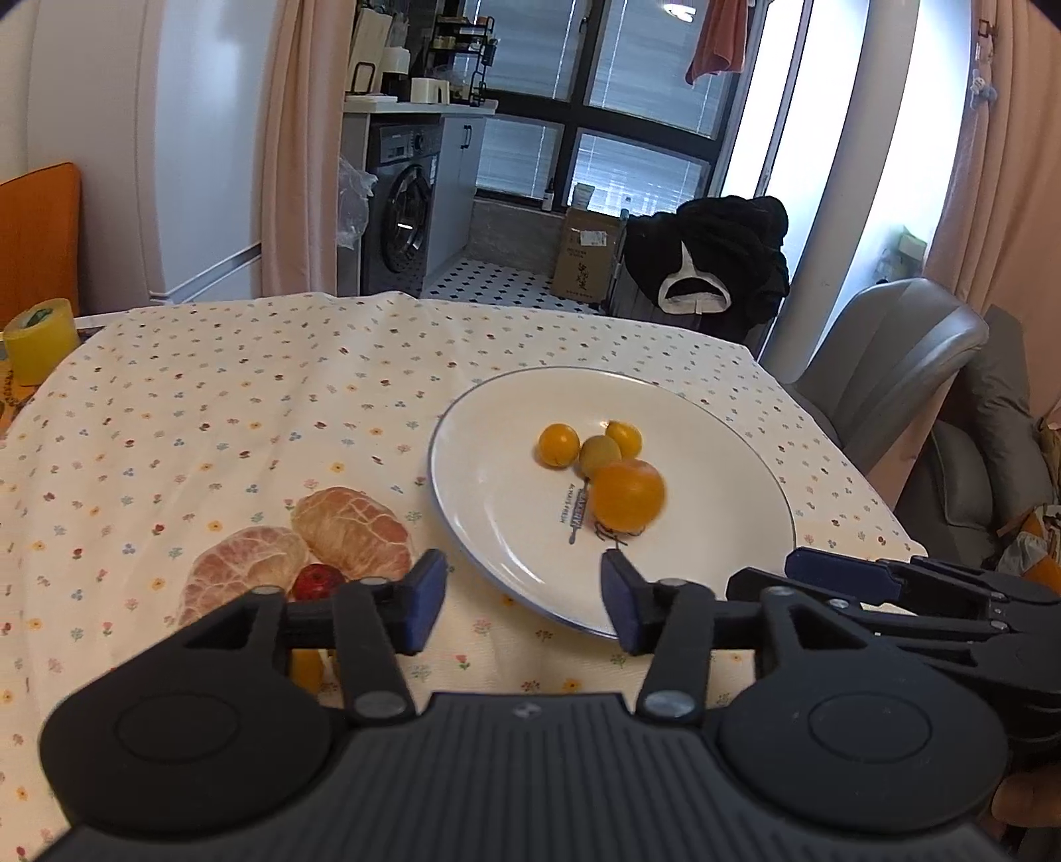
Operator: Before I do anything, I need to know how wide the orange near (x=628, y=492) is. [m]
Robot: Close to 0.04 meters.
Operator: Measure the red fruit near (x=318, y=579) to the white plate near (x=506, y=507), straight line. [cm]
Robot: About 11 centimeters, straight-line.
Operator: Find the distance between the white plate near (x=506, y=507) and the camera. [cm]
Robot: That's 27 centimeters.
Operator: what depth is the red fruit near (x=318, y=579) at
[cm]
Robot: Depth: 20 centimeters.
